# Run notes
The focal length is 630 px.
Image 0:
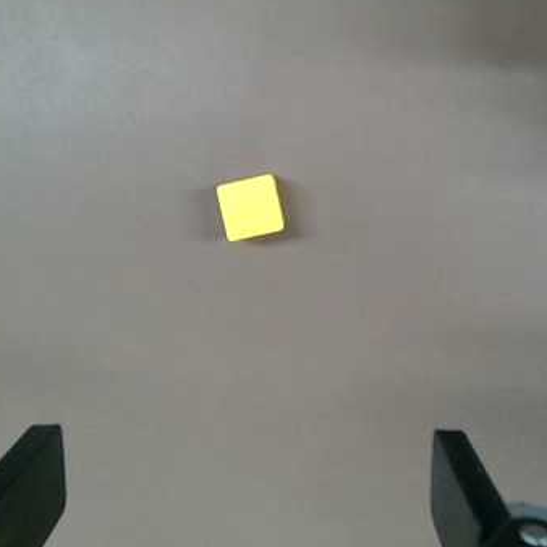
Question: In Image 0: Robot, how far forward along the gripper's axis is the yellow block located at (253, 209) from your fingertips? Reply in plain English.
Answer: Estimated 38.1 centimetres.

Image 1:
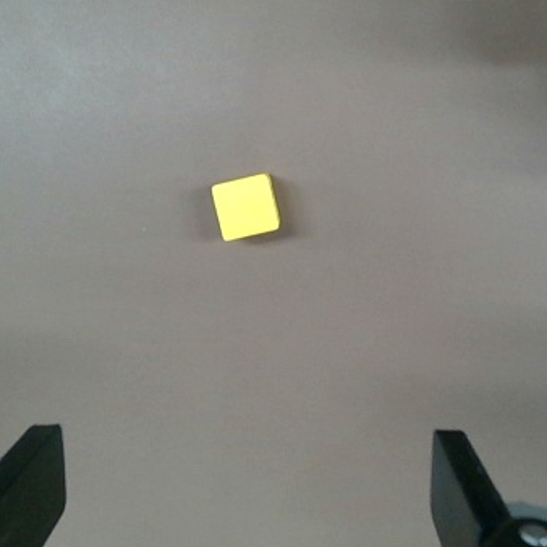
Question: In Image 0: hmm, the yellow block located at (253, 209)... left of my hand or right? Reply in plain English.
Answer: Left, judging by the image.

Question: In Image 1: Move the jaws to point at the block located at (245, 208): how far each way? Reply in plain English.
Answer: 2.9 centimetres to the left and 2.4 centimetres up in the gripper's frame.

